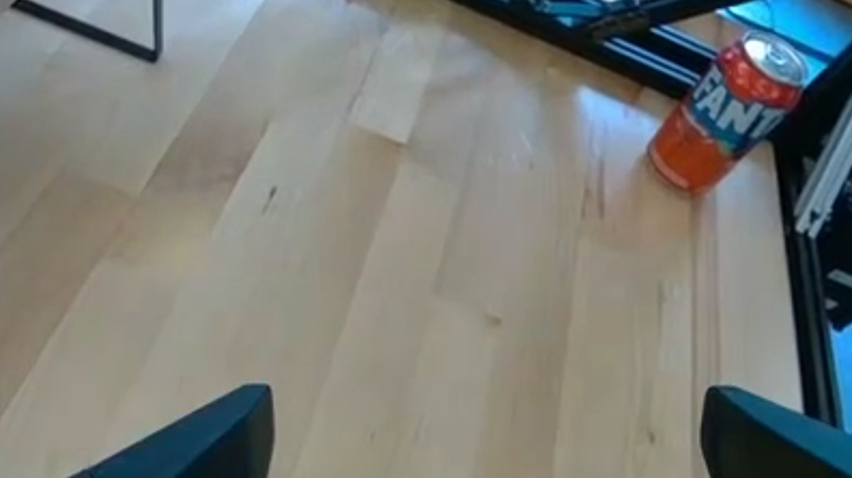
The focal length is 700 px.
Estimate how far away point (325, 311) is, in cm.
41.4
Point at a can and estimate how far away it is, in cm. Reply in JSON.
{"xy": [743, 97], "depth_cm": 49.3}
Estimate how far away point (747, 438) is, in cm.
9.1
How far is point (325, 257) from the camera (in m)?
0.433
